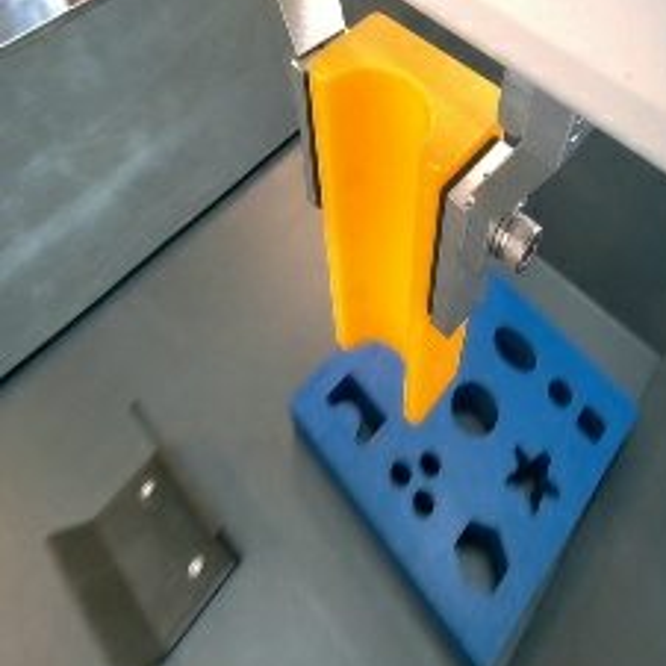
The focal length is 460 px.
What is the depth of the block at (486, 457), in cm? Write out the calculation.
True span ≈ 23.7 cm
Edges: (378, 536), (600, 374)
Span in pixels = sqrt((600 - 378)^2 + (536 - 374)^2) = 275 px
Depth = focal length * true span / span in pixels = 460 * 23.7 / 275 = 39.6 cm
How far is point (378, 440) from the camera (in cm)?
40.3
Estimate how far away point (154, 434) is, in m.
0.393
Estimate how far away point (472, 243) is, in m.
0.112
